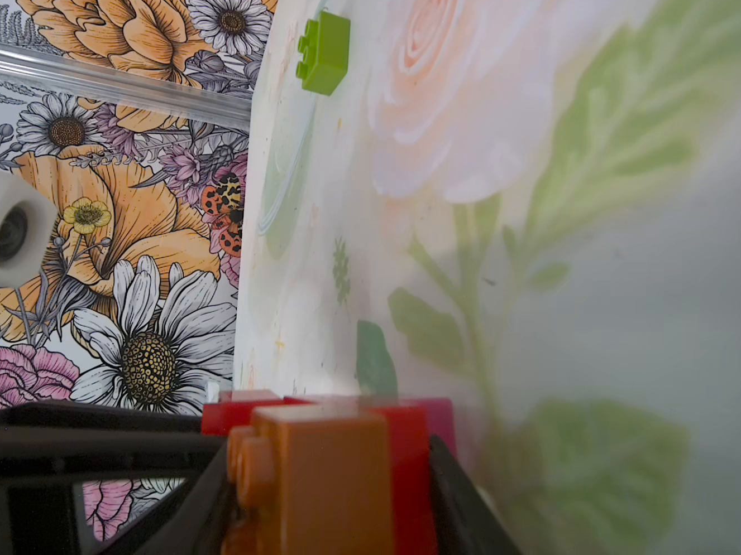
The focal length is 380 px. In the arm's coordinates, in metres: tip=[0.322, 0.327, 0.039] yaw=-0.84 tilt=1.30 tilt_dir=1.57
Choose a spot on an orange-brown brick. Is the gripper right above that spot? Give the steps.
Orange-brown brick: pixel (322, 470)
Spot straight below the gripper: (453, 436)
Gap right in the image ≈ 0.027 m (measured in the arm's xy plane; from this camera angle, the point appears left of the landing spot)
Gap up in the image ≈ 0.004 m
Image right, in the arm's axes = (cos(yaw), sin(yaw)) = (cos(-0.84), sin(-0.84)) = (0.667, -0.745)
Image up, in the arm's axes = (-sin(yaw), cos(yaw)) = (0.745, 0.667)
Move = gap right × image right + gap up × image up = 0.027 × (0.667, -0.745) + 0.004 × (0.745, 0.667) = (0.021, -0.017) m
New position = tip + move = (0.322, 0.327) + (0.021, -0.017) = (0.343, 0.310) m
Length of the move = √(0.021² + (-0.017)²) = 0.027 m
Lined up (within 0.02 m)? 0.027 ≥ 0.02, so no
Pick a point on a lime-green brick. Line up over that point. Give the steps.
Lime-green brick: pixel (325, 53)
Spot straight below the gripper: (453, 436)
Gap right in the image ≈ -0.083 m
Gap up in the image ≈ 0.175 m
Image right, in the arm's axes = (cos(yaw), sin(yaw)) = (cos(-0.84), sin(-0.84)) = (0.667, -0.745)
Image up, in the arm's axes = (-sin(yaw), cos(yaw)) = (0.745, 0.667)
Move = gap right × image right + gap up × image up = -0.083 × (0.667, -0.745) + 0.175 × (0.745, 0.667) = (0.075, 0.179) m
New position = tip + move = (0.322, 0.327) + (0.075, 0.179) = (0.397, 0.506) m
Length of the move = √(0.075² + 0.179²) = 0.194 m
Already lined up (within 0.02 m)? 0.194 ≥ 0.02, so no
